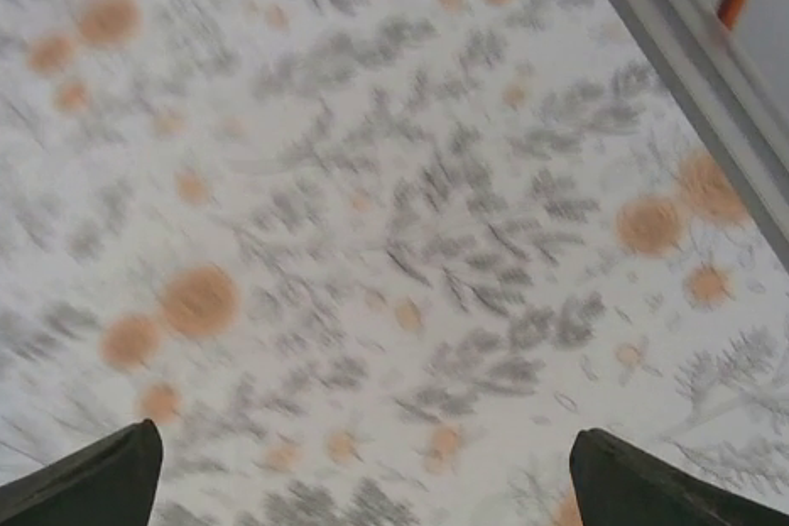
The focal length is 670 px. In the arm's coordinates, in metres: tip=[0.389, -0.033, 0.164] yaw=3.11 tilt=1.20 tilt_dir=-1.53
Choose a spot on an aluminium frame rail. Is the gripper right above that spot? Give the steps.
Aluminium frame rail: at (749, 114)
Going straight down, the gripper lands at: (432, 507)
Gap right in the picture ≈ 0.165 m
Gap up in the picture ≈ 0.194 m
Picture right, in the arm's axes = (cos(yaw), sin(yaw)) = (cos(3.11), sin(3.11)) = (-1.000, 0.032)
Picture up, in the arm's axes = (-sin(yaw), cos(yaw)) = (-0.032, -1.000)
Move = gap right · picture right + gap up · picture up = 0.165 · (-1.000, 0.032) + 0.194 · (-0.032, -1.000) = (-0.171, -0.189) m
Goal = tip + move = (0.389, -0.033) + (-0.171, -0.189) = (0.218, -0.222) m
Length of the move = √((-0.171)² + (-0.189)²) = 0.255 m
Lined up (within 0.02 m)? 0.255 ≥ 0.02, so no
